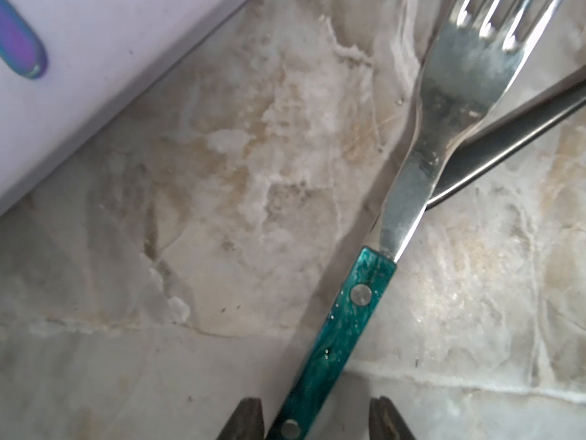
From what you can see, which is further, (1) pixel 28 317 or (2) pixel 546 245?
(1) pixel 28 317

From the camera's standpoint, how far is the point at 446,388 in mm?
92

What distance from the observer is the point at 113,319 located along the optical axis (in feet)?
0.344

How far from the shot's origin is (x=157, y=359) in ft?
0.341

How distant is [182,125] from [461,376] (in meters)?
0.115

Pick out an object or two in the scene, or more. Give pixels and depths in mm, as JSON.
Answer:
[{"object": "teal-handled fork", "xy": [365, 288], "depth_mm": 88}]

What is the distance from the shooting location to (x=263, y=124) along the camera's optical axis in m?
0.094

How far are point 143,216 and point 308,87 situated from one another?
63 mm

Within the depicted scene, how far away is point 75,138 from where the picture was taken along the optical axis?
0.325 feet

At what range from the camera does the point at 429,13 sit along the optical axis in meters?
0.086

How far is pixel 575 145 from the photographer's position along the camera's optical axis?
0.270 feet

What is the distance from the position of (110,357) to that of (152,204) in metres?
0.051

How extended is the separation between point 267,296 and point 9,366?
3.66 inches

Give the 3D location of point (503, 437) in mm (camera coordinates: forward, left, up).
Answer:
(90, -70, -67)

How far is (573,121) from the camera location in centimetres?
8.2

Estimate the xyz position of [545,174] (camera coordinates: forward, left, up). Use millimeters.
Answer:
(84, -75, 13)

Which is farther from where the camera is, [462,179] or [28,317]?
[28,317]
